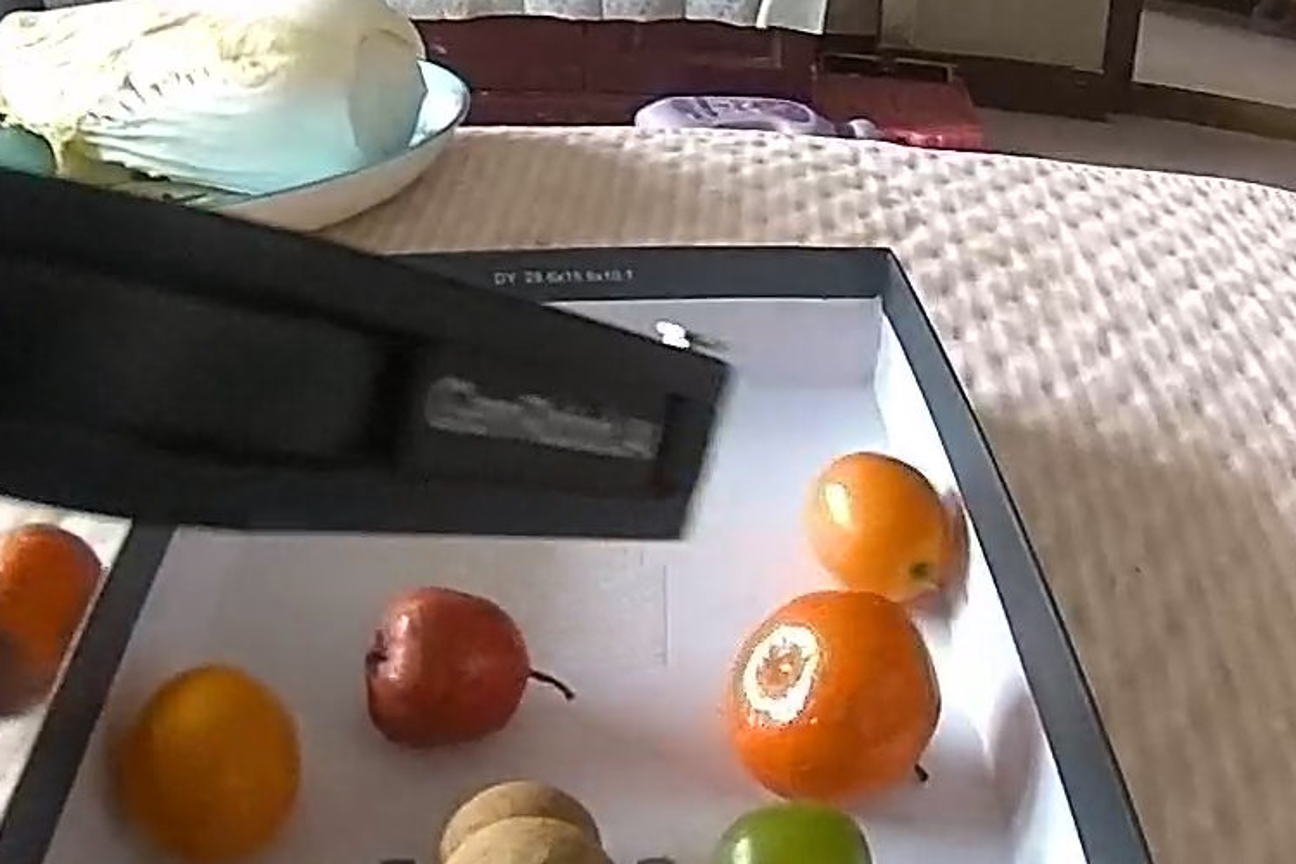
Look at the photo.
Operator: If this image had been mistakenly mirrored left-to-right, on which side of the orange at (830, 679) would the reddish fruit at (446, 664) appear, left or right?
(a) left
(b) right
Robot: b
Operator: Turn this picture upside down. Is the orange at (830, 679) then on the right or left of the reddish fruit at (446, 664)?
(a) right
(b) left
Robot: b
